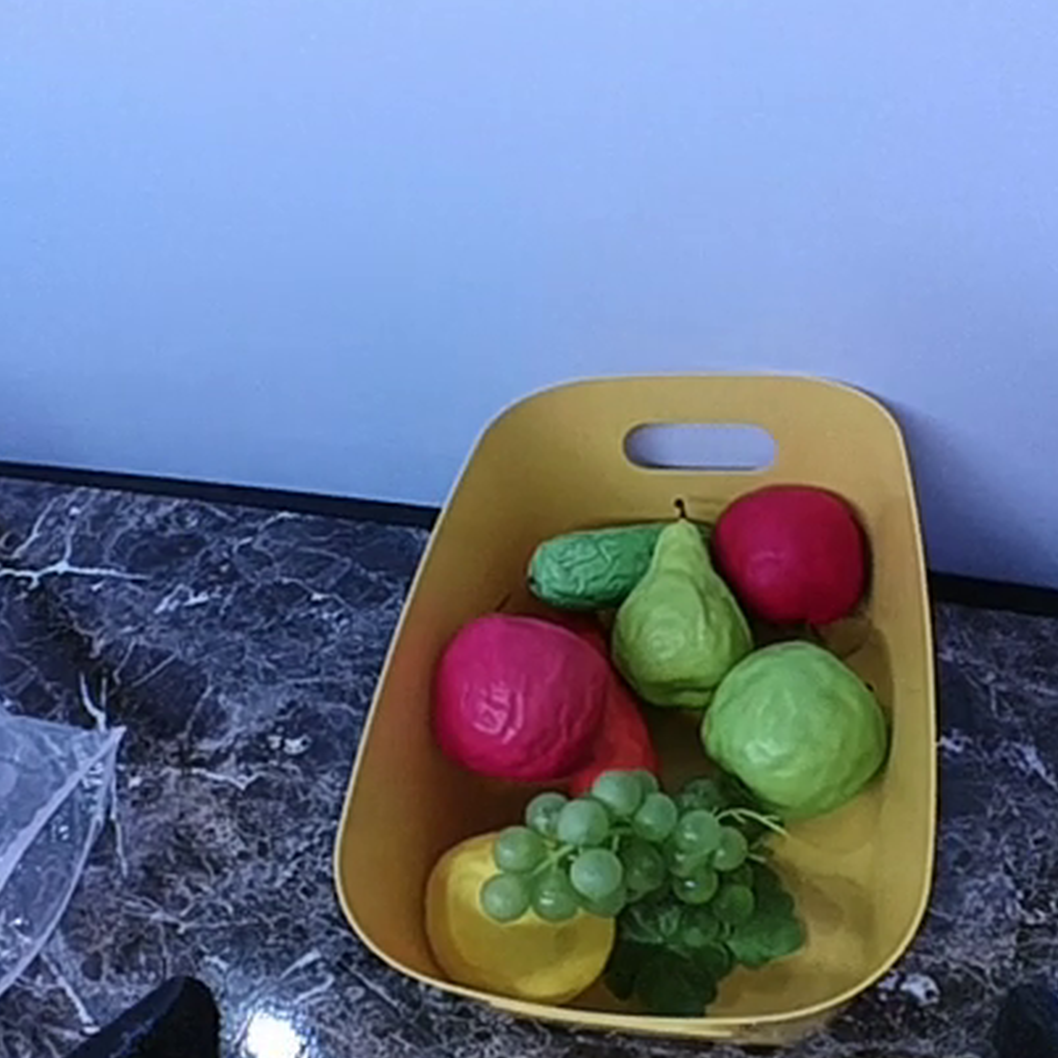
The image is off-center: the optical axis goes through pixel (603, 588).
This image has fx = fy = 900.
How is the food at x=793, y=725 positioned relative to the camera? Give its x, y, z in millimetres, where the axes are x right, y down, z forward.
(78, 55, 358)

